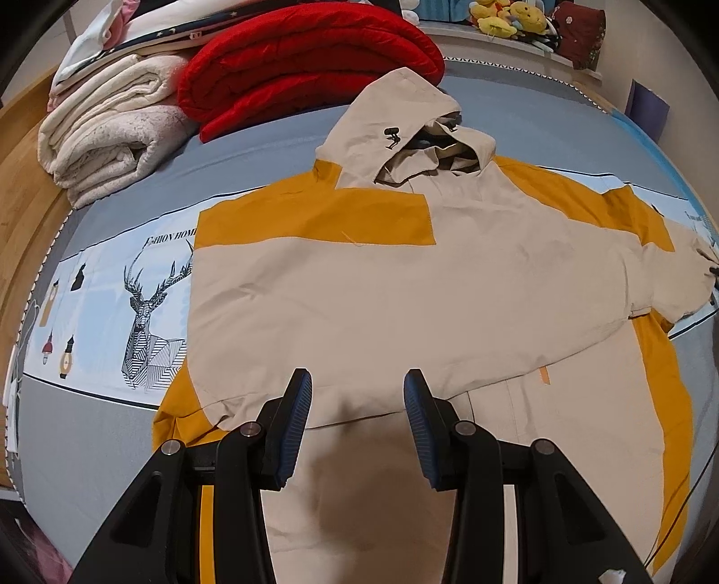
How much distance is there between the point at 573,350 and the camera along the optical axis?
0.20m

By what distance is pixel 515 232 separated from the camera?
0.878 feet

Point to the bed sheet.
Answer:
(113, 427)

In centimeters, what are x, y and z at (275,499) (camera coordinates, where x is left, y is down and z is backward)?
(6.1, 14.5, -16.3)

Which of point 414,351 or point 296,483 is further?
point 414,351

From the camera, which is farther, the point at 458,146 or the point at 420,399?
the point at 458,146

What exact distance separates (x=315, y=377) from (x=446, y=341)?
0.11 meters

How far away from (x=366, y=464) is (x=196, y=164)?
0.59 meters

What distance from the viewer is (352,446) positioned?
0.608 feet

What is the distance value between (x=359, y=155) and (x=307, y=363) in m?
0.24

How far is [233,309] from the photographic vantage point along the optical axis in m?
0.23

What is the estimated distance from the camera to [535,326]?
21.7 centimetres

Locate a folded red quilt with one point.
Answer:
[306,68]

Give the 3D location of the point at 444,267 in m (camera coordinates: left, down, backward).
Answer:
(-0.082, -0.036, -0.251)

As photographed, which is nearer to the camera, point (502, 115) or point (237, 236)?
point (237, 236)

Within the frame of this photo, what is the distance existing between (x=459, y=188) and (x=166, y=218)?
452 mm

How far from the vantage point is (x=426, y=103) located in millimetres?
373

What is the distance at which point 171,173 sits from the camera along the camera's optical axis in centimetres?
45.0

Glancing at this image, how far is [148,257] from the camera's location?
33.1 centimetres
